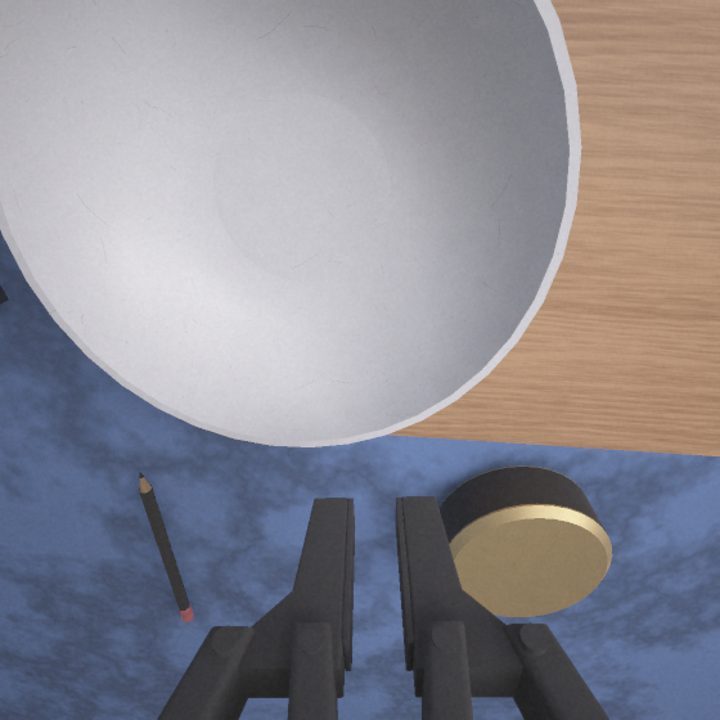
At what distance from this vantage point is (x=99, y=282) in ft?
0.514

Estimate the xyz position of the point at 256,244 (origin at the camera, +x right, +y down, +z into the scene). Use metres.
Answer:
(-0.042, -0.046, 0.177)

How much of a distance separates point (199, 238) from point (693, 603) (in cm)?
36.5

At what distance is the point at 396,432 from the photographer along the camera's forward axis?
0.224m

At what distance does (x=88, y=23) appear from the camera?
12.3 centimetres

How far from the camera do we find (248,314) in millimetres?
185

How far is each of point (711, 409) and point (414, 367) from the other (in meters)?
0.155

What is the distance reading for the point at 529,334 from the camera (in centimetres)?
19.6

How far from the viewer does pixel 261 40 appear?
0.142 m

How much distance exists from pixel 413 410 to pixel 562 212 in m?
0.080

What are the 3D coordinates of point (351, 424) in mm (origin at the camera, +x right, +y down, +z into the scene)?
(-3, 25, 168)

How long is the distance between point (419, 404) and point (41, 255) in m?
0.135

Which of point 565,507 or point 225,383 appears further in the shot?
point 565,507

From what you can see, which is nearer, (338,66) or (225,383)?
(338,66)

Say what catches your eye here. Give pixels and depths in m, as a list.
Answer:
- can (525, 540): 0.210 m
- bowl (289, 198): 0.168 m
- pencil (165, 548): 0.265 m

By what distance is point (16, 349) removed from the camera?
20.9 cm

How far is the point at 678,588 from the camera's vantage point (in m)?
0.277

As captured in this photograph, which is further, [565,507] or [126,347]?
[565,507]
